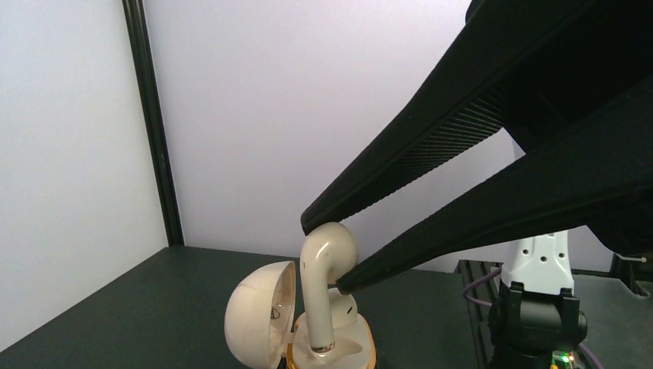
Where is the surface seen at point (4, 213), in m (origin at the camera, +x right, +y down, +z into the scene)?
(-0.526, 0.042, 0.537)

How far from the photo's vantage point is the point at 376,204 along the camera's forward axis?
0.740m

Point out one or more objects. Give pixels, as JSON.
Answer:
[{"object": "charging case", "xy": [349, 349]}]

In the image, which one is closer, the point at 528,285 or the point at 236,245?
the point at 528,285

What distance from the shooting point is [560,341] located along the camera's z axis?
0.350 m

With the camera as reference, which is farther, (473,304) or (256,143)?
(256,143)

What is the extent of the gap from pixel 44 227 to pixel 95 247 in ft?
0.370

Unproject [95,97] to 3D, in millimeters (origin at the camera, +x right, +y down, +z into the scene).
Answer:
(-477, -183, 675)

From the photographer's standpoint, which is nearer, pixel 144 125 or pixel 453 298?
pixel 453 298

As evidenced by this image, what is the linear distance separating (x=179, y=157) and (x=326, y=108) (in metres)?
0.405

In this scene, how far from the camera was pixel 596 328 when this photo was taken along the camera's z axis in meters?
0.510

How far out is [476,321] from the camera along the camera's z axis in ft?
1.755

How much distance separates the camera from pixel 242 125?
0.772 meters

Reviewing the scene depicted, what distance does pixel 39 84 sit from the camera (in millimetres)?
576

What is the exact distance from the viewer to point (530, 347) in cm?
37.5

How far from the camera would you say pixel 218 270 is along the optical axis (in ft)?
2.399

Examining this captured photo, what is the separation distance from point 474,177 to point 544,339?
0.372 meters

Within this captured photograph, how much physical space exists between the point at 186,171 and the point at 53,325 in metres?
0.410
